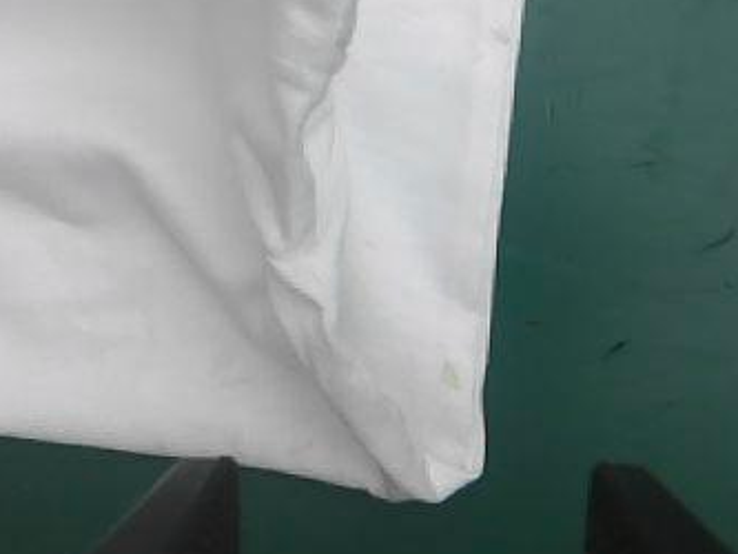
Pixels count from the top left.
Q1. Depth estimate for pixel (227, 528), please. Answer in a sentence.
A1. I'd estimate 4.5 in.

Q2. Depth estimate for pixel (300, 220), please. Answer in a sentence.
A2. I'd estimate 9.3 in.

Q3. Depth estimate for pixel (127, 60), please. Answer in a sentence.
A3. I'd estimate 9.2 in.

Q4. Depth estimate for pixel (320, 227), please. Answer in a sentence.
A4. I'd estimate 9.3 in.

Q5. Depth estimate for pixel (138, 552), please. Answer in a sentence.
A5. I'd estimate 3.8 in.

Q6. Depth estimate for pixel (282, 486), please. Answer in a sentence.
A6. I'd estimate 9.9 in.

